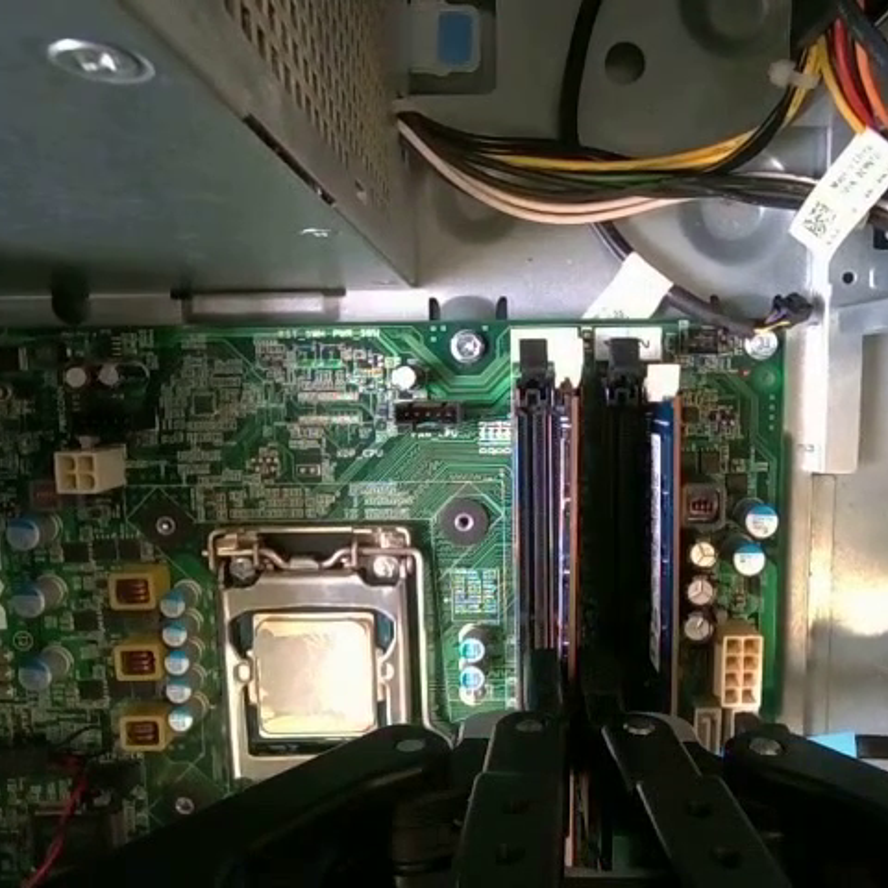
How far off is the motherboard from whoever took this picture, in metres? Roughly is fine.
Somewhere near 0.18 m.
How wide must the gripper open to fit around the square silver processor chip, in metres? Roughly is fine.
0.03 m or so.
